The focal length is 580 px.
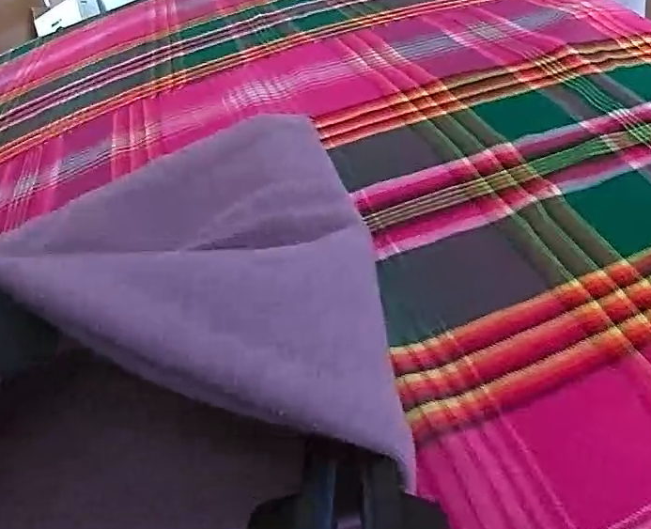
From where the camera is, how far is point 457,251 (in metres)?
0.181

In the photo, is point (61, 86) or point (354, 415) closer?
point (354, 415)

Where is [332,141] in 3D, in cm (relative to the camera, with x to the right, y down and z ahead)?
(0.3, -5.3, 24.7)

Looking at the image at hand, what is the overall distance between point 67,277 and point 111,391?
3.2cm

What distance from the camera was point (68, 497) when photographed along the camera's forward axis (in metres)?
0.121

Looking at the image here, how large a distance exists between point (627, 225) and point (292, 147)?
0.375 ft

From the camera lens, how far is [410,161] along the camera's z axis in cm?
22.4

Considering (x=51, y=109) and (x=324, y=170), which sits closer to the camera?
(x=324, y=170)

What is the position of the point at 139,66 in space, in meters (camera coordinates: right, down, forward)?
(-0.137, -0.146, 0.394)

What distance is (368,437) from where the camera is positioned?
0.106 m

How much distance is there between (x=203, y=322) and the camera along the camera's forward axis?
0.117m

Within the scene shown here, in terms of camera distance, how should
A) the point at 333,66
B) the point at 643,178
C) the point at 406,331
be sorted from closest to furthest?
the point at 406,331 → the point at 643,178 → the point at 333,66

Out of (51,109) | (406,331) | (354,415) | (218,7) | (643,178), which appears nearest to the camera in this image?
(354,415)

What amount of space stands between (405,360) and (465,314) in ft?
0.078

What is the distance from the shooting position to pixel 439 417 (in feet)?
0.448

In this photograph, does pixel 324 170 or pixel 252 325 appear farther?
pixel 324 170

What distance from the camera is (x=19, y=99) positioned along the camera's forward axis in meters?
0.422

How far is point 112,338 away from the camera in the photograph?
4.24 inches

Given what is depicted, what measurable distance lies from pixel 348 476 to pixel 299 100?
0.218m

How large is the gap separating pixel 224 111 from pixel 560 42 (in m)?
0.185

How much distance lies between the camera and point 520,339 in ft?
0.492

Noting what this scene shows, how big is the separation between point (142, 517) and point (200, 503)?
0.015 meters

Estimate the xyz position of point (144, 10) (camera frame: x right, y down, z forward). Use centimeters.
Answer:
(-18.8, -26.2, 53.6)
